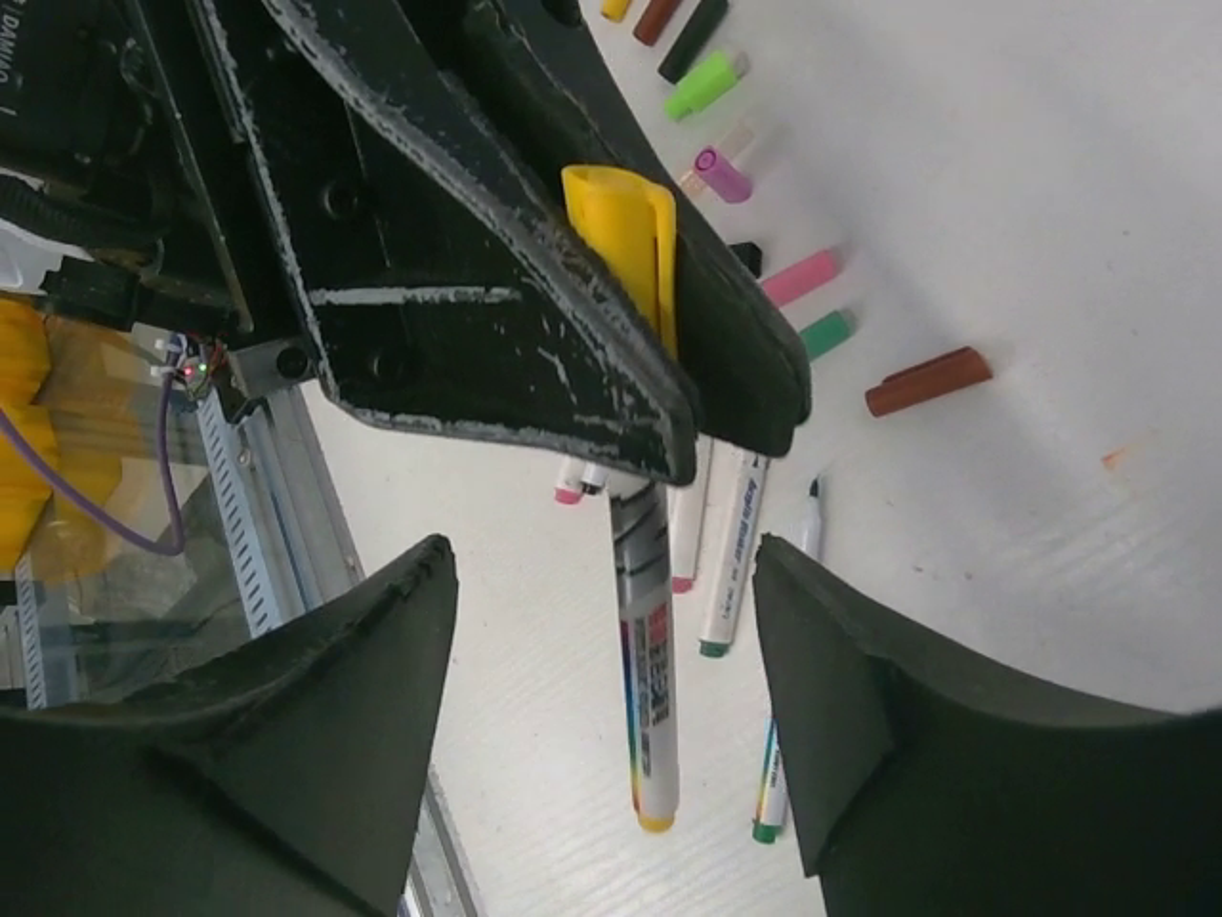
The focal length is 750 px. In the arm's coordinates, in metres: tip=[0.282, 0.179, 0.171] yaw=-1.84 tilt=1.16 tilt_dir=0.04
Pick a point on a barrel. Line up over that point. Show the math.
Barrel: at (650, 707)
Spot straight below the gripper: (851, 573)
Gap right in the image: about 0.011 m (measured in the arm's xy plane; from this camera angle, the point appears left of the landing spot)
Gap up in the image: about -0.029 m
Image right, in the arm's axes = (cos(yaw), sin(yaw)) = (cos(-1.84), sin(-1.84)) = (-0.266, -0.964)
Image up, in the arm's axes = (-sin(yaw), cos(yaw)) = (0.964, -0.266)
Move = gap right * image right + gap up * image up = 0.011 * (-0.266, -0.964) + (-0.029) * (0.964, -0.266) = (-0.031, -0.003) m
New position = tip + move = (0.282, 0.179) + (-0.031, -0.003) = (0.251, 0.176) m
Length of the move = sqrt((-0.031)^2 + (-0.003)^2) = 0.031 m
Lined up before the move (within 0.02 m)? 0.031 >= 0.02, so no
